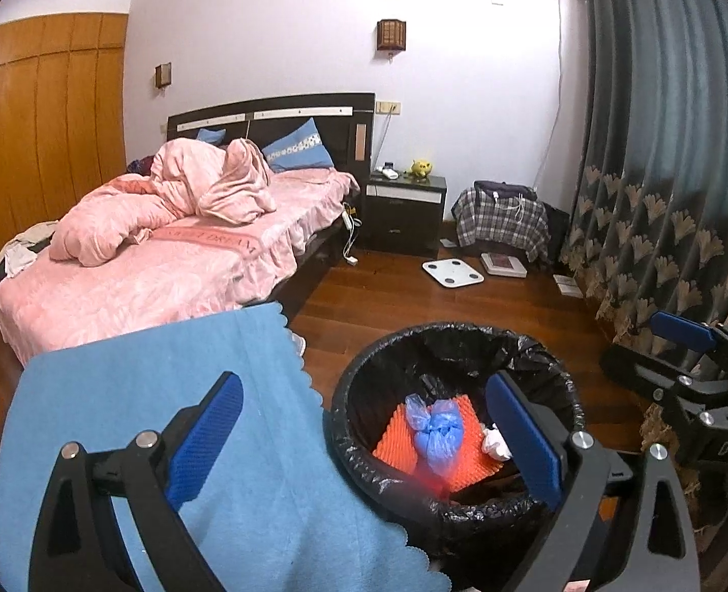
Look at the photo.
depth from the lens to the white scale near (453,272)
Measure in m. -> 1.80 metres.
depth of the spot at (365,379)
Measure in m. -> 0.43 metres.
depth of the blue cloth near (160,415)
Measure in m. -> 0.34 metres.
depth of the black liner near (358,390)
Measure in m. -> 0.41 metres.
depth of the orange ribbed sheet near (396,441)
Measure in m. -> 0.39 metres.
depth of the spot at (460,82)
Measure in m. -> 1.68 metres.
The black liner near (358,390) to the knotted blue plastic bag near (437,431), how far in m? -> 0.12 metres.
